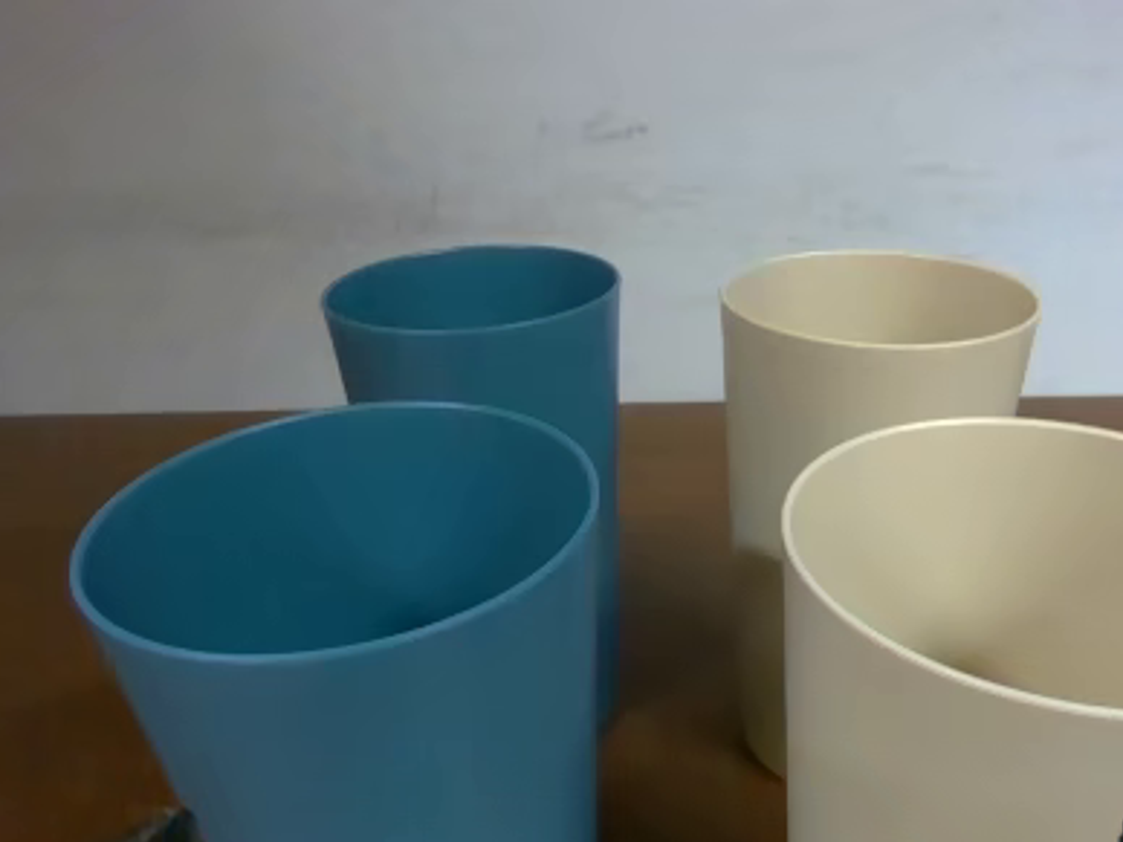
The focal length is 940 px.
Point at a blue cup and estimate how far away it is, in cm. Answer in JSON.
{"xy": [334, 574], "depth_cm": 20.9}
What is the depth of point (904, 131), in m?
0.54
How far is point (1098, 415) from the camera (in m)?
0.60
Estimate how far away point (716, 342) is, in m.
0.61
